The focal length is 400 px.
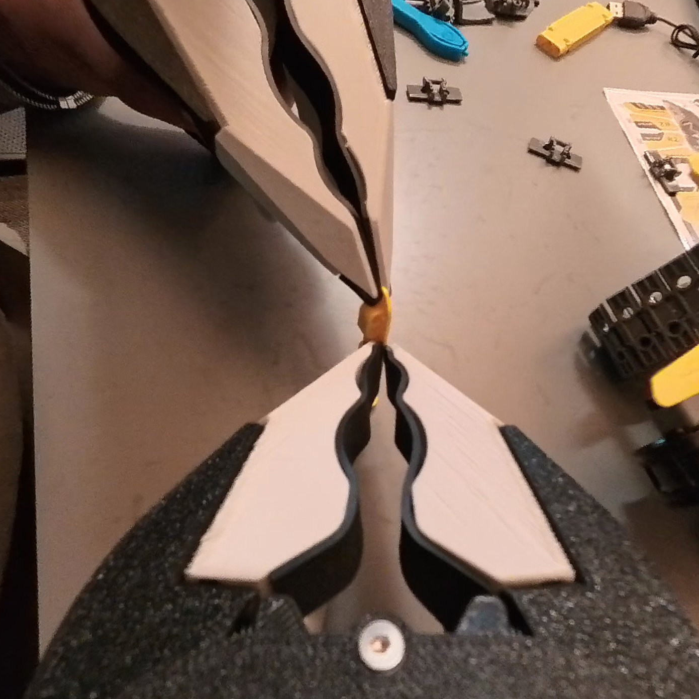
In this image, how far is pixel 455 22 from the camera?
1.083ft

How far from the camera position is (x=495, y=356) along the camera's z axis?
7.98 inches

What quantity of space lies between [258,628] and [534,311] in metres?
0.208

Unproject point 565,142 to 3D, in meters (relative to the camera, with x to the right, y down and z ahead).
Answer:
(0.147, -0.136, 0.272)

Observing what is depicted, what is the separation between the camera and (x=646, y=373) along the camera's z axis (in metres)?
0.205

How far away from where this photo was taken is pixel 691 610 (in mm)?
152

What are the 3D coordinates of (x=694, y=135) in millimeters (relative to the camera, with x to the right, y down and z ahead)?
(270, -164, 305)

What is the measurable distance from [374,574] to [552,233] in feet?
0.715

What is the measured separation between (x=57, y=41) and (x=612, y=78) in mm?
367

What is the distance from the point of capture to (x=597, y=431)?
188mm

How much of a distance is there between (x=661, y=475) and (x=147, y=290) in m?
0.224

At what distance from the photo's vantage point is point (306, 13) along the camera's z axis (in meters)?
0.136

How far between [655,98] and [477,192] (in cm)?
20.6

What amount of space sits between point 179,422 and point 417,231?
159 mm

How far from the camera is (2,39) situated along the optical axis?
0.192 meters

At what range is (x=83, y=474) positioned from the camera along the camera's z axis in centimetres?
16.4

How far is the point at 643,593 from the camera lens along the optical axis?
2.12 inches

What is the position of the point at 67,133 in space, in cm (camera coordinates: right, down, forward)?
(-14.4, -11.0, 24.2)
